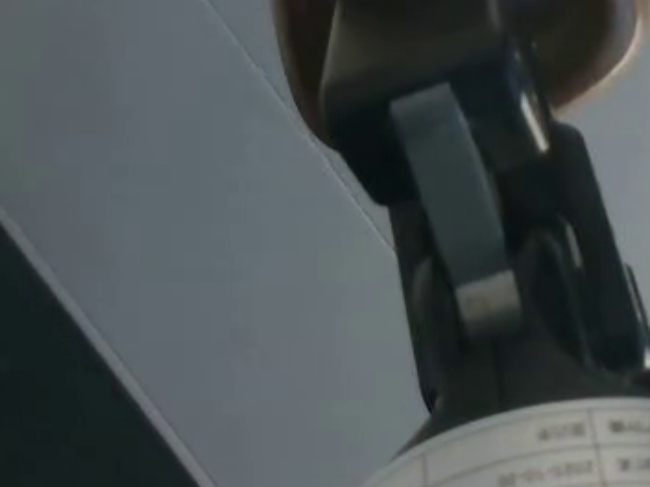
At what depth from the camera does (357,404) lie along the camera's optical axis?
138.3cm

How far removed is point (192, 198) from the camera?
1.358m

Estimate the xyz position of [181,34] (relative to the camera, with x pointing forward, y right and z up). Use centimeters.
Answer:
(128.6, -16.3, 23.9)

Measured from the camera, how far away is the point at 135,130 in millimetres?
1350

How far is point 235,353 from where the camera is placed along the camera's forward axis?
1.414m

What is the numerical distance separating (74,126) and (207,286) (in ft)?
0.831

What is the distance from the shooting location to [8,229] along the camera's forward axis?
4.786 feet

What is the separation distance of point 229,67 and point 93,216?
10.99 inches

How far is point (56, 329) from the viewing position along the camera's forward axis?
1459mm

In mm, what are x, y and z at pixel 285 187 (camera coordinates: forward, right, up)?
(1312, -46, 66)

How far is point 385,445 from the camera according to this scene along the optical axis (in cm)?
139.0

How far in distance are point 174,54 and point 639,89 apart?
52.6cm

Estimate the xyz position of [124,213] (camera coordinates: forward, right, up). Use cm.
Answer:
(139.5, -24.8, 3.8)

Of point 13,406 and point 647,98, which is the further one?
point 13,406

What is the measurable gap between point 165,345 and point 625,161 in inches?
24.24

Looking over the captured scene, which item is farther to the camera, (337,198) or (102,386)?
(102,386)

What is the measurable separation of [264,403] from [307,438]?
70 mm

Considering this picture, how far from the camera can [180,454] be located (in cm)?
150.3

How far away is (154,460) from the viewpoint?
1.482 metres

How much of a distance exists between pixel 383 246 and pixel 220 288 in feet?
0.735

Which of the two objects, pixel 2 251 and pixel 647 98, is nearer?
pixel 647 98
